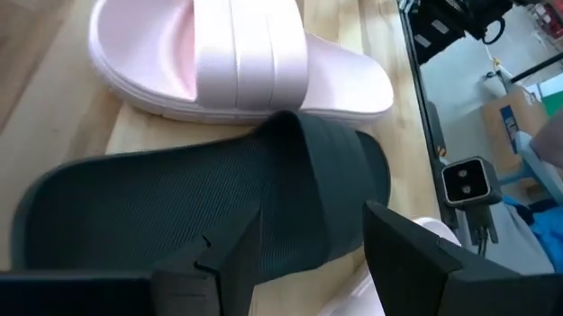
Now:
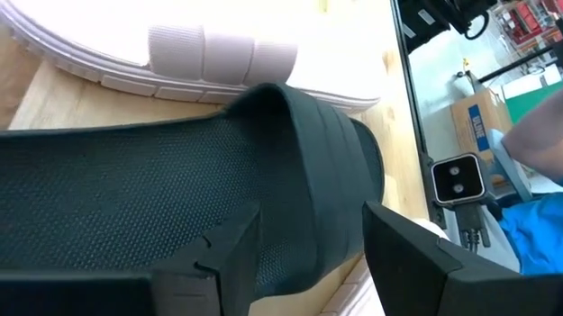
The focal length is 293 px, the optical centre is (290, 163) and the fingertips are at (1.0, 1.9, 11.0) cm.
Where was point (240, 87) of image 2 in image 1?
[265, 112]
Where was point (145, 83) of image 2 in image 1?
[195, 114]
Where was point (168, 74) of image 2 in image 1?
[211, 106]
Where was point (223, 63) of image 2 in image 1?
[251, 96]
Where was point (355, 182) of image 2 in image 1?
[359, 185]
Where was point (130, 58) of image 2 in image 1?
[182, 96]
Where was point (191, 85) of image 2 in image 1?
[229, 113]
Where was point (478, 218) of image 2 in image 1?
[487, 216]
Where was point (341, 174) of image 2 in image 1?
[346, 178]
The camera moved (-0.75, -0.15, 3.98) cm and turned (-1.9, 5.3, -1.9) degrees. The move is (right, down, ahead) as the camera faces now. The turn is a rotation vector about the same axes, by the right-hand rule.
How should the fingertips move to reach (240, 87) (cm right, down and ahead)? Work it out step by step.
Match in image 1: (265, 112)
Lens distortion: small
With the camera's turn undone = (265, 112) rotated by (1.9, -5.3, 1.9) degrees = (239, 100)
Parallax in y = 100 - 87 = 13 px
Pixels from centre = 100 - 163 = -63 px
Depth = (focal length × move down - pixels from centre × move ahead) / parallax = (293 × (-0.15) - (-63) × 3.98) / 13 = (-43.95 - (-250.74)) / 13 = 206.79 / 13 = 15.9 cm
Right of the camera = (x - centre x) × depth / focal length = (240 - 290) × 15.9 / 293 = -2.7 cm
Down from the camera = (y - centre y) × depth / focal length = (87 - 163) × 15.9 / 293 = -4.1 cm
From the fingertips = (right, down, depth) - fingertips = (-2.7, -4.1, 15.9) - (1.0, 1.9, 11.0) = (-3.7, -6.0, 4.9) cm
Is that point where the fingertips would close? no
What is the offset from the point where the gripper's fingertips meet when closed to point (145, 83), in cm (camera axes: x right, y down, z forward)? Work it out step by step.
Match in image 1: (195, 114)
Lens distortion: small
With the camera's turn undone = (195, 114) rotated by (1.9, -5.3, 1.9) degrees = (165, 98)
Parallax in x = 165 - 145 = 20 px
Pixels from centre = 165 - 290 = -125 px
Depth = (focal length × move right - pixels from centre × move ahead) / parallax = (293 × (-0.75) - (-125) × 3.98) / 20 = (-219.75 - (-497.5)) / 20 = 277.75 / 20 = 13.9 cm
Right of the camera = (x - centre x) × depth / focal length = (145 - 290) × 13.9 / 293 = -6.9 cm
Down from the camera = (y - centre y) × depth / focal length = (83 - 163) × 13.9 / 293 = -3.8 cm
From the fingertips = (right, down, depth) - fingertips = (-6.9, -3.8, 13.9) - (1.0, 1.9, 11.0) = (-7.9, -5.7, 2.9) cm
Is that point where the fingertips would close? no
